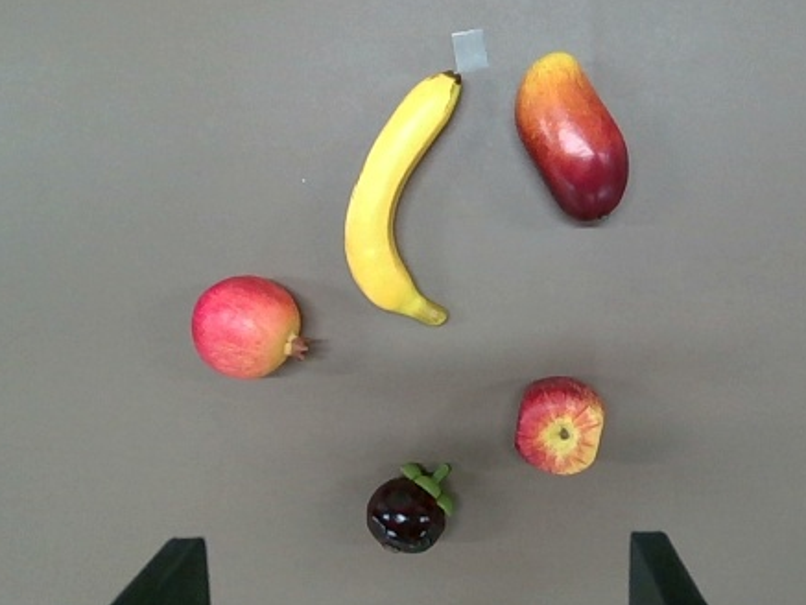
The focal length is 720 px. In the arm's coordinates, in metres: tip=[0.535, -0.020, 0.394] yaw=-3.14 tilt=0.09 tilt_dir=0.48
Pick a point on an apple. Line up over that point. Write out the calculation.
Apple: at (559, 425)
Where the gripper would land: (496, 293)
Gap right in the picture ≈ 0.045 m
Gap up in the picture ≈ -0.085 m
Picture right, in the arm's axes = (cos(yaw), sin(yaw)) = (cos(-3.14), sin(-3.14)) = (-1.000, -0.002)
Picture up, in the arm's axes = (-sin(yaw), cos(yaw)) = (0.002, -1.000)
Move = gap right × picture right + gap up × picture up = 0.045 × (-1.000, -0.002) + (-0.085) × (0.002, -1.000) = (-0.045, 0.085) m
Goal = tip + move = (0.535, -0.020) + (-0.045, 0.085) = (0.490, 0.065) m
Distance to move = √((-0.045)² + 0.085²) = 0.096 m
Lined up before moving (within 0.02 m)? 0.096 ≥ 0.02, so no
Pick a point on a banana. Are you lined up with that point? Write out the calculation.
Banana: at (419, 117)
Where the gripper would land: (496, 293)
Gap right in the picture ≈ -0.053 m
Gap up in the picture ≈ 0.134 m
Picture right, in the arm's axes = (cos(yaw), sin(yaw)) = (cos(-3.14), sin(-3.14)) = (-1.000, -0.002)
Picture up, in the arm's axes = (-sin(yaw), cos(yaw)) = (0.002, -1.000)
Move = gap right × picture right + gap up × picture up = -0.053 × (-1.000, -0.002) + 0.134 × (0.002, -1.000) = (0.053, -0.134) m
Goal = tip + move = (0.535, -0.020) + (0.053, -0.134) = (0.588, -0.154) m
Distance to move = √(0.053² + (-0.134)²) = 0.144 m
Lined up (within 0.02 m)? 0.144 ≥ 0.02, so no
